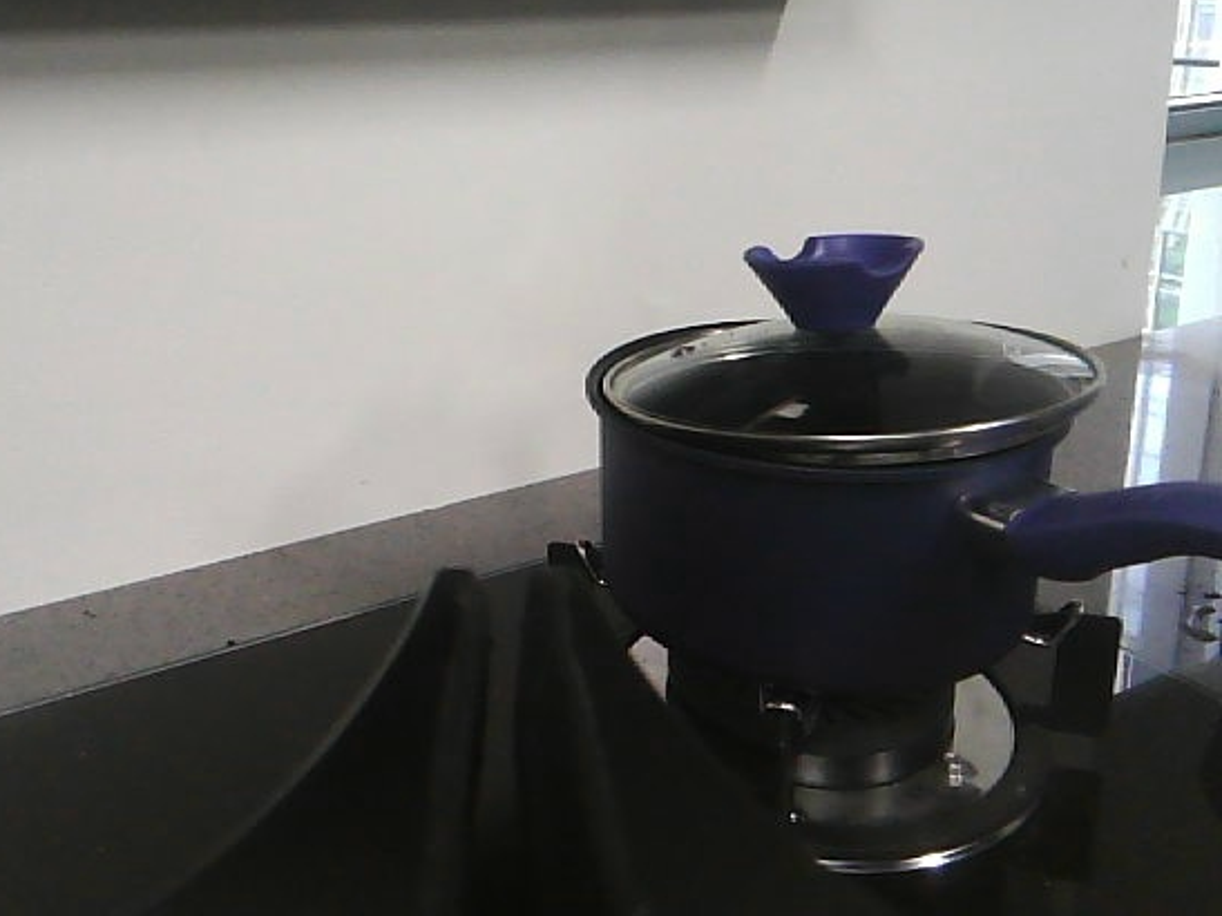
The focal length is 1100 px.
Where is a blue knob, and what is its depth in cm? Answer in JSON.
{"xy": [832, 280], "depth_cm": 36.7}
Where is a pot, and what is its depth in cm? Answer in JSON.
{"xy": [809, 548], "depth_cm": 34.0}
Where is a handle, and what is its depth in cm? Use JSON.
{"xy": [1122, 521], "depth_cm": 30.2}
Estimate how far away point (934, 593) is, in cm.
33.8
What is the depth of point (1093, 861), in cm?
36.2
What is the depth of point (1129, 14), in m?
0.815
